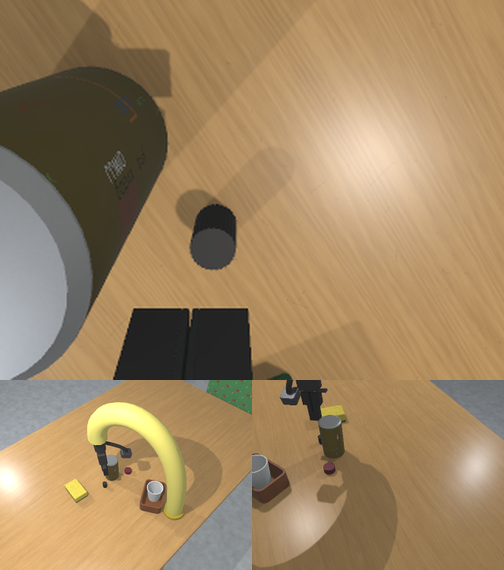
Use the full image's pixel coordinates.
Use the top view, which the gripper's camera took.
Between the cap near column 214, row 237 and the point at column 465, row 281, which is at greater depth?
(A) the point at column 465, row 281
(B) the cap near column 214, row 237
(A)
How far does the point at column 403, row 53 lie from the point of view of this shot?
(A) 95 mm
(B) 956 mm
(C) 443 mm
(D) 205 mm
(D)
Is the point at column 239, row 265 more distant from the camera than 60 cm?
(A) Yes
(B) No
(B)
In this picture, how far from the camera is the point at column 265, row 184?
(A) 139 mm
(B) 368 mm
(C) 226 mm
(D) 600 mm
(C)
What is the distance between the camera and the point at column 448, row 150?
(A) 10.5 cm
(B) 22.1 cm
(B)
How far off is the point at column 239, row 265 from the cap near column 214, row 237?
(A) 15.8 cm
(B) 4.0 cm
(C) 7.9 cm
(B)
